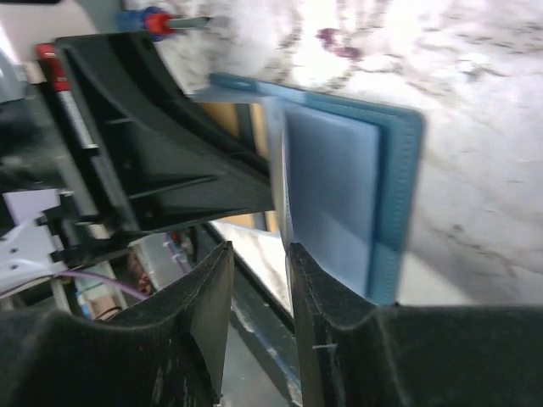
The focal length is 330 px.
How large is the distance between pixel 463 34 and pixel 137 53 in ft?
0.499

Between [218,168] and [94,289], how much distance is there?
266.5 cm

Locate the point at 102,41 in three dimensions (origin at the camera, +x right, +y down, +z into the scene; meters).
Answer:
(-0.080, -0.076, 0.153)

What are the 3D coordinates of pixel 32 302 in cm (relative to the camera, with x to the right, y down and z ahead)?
(-175.9, 70.2, 239.2)

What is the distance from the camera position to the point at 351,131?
13.6cm

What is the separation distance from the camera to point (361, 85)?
13.3 cm

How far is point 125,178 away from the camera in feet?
0.566

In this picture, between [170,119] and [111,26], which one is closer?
[170,119]

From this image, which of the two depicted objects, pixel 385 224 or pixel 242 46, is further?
pixel 242 46

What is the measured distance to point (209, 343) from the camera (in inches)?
3.81

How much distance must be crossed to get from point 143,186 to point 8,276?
0.975 ft

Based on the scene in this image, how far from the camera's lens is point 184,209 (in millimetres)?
190

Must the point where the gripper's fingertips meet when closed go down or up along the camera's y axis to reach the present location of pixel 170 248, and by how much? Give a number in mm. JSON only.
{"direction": "down", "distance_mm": 53}

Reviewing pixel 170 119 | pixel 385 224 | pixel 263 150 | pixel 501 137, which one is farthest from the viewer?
pixel 263 150

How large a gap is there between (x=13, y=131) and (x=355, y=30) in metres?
0.181

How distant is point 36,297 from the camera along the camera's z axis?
7.913ft

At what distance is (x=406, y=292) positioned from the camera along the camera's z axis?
0.155 meters

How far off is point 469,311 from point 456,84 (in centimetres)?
9.4

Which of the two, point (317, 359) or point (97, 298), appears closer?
point (317, 359)

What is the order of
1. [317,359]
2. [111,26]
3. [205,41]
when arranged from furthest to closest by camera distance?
[111,26] → [205,41] → [317,359]

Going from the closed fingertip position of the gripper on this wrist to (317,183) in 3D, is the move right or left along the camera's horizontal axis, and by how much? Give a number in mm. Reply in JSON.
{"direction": "right", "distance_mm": 28}

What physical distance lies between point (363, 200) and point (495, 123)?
58 mm

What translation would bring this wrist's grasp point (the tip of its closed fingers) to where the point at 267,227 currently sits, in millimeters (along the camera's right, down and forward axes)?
(2, -5, 67)

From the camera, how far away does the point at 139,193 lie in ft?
0.576

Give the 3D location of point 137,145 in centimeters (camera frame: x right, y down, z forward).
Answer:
(-7.1, -3.1, 17.2)

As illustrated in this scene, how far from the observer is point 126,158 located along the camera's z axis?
0.173 metres

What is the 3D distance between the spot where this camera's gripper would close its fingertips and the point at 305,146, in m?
0.056
